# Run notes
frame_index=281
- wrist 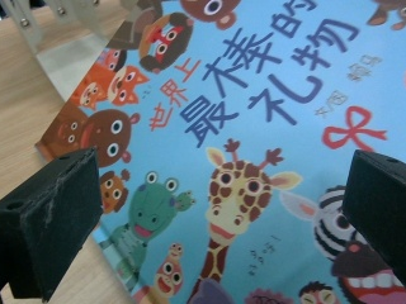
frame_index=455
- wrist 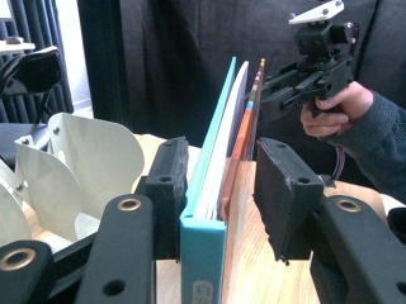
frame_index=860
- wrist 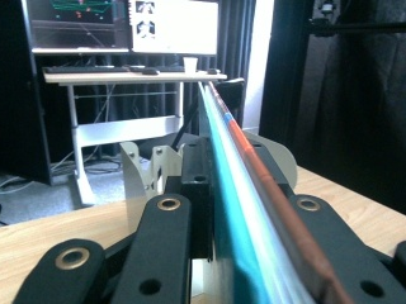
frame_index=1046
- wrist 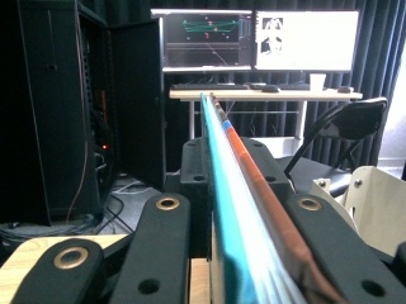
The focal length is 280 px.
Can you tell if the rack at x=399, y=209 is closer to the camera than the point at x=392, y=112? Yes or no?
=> Yes
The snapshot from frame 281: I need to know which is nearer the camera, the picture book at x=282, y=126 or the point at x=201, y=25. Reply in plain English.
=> Going with the picture book at x=282, y=126.
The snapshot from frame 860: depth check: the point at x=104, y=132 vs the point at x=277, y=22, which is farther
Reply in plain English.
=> That's the point at x=104, y=132.
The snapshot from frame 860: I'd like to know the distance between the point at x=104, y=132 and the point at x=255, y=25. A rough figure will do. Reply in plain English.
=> They're about 160 cm apart.
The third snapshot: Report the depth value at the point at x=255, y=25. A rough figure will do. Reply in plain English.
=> Close to 243 cm.
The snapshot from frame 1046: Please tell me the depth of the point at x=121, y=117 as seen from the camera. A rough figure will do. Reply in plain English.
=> It's about 188 cm away.
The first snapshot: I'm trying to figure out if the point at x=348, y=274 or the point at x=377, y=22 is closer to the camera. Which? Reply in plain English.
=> The point at x=348, y=274 is closer to the camera.
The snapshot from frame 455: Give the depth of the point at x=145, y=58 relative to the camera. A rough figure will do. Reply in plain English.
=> The depth is 155 cm.
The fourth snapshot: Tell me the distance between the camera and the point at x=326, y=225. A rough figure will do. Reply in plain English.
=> 6 cm.
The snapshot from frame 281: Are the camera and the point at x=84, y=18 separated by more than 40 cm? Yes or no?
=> No
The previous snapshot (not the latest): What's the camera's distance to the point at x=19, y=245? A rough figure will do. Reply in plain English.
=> The camera is 42 cm from the point at x=19, y=245.
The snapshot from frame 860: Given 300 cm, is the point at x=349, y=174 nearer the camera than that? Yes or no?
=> Yes
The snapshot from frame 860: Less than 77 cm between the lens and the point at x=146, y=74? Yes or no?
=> No
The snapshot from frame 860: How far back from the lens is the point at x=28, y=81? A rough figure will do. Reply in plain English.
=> Maybe 137 cm.
